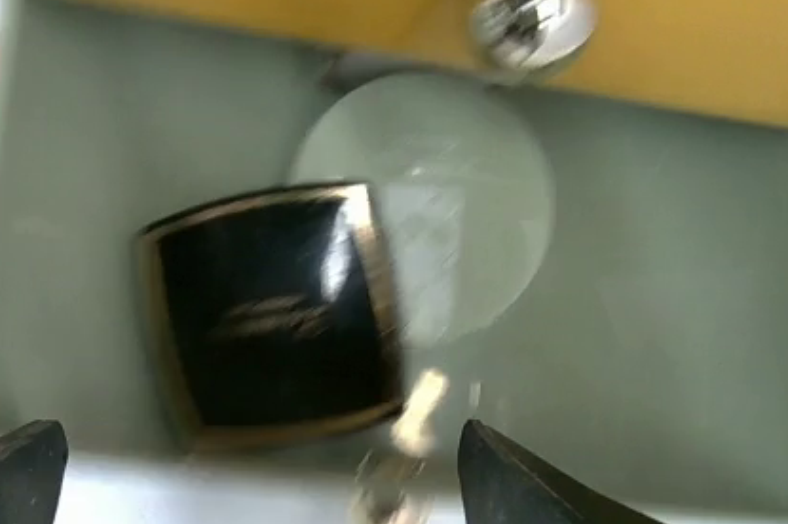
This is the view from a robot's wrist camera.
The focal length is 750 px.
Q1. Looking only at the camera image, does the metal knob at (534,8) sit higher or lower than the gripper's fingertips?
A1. Higher.

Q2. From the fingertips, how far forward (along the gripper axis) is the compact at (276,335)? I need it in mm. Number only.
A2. 52

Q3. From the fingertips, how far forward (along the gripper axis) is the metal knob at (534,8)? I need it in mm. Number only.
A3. 51

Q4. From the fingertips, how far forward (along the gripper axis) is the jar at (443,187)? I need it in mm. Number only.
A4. 93

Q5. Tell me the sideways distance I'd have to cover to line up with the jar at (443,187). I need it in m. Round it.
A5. right: 0.05

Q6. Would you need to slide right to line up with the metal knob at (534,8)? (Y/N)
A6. Y.

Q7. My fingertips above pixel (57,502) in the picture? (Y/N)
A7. Y.

